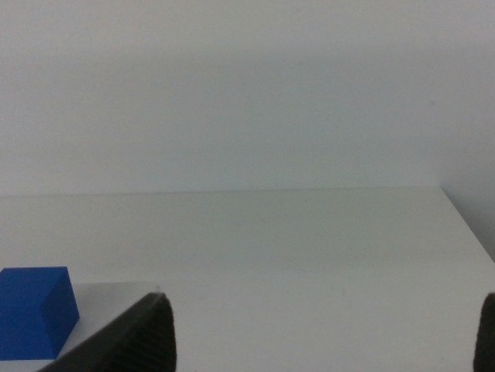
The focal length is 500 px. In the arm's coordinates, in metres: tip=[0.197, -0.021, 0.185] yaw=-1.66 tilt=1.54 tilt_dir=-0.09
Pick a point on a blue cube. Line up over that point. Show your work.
Blue cube: at (23, 314)
Going straight down, the gripper lands: below the image
Error right in the image: about -0.203 m
Error up in the image: about 0.196 m
Image right, in the arm's axes = (cos(yaw), sin(yaw)) = (cos(-1.66), sin(-1.66)) = (-0.089, -0.996)
Image up, in the arm's axes = (-sin(yaw), cos(yaw)) = (0.996, -0.089)
Move = error right * image right + error up * image up = -0.203 * (-0.089, -0.996) + 0.196 * (0.996, -0.089) = (0.213, 0.185) m
Target = tip + move = (0.197, -0.021) + (0.213, 0.185) = (0.410, 0.164) m
Distance to move = sqrt(0.213^2 + 0.185^2) = 0.282 m
Already lined up (within 0.02 m)? 0.282 >= 0.02, so no
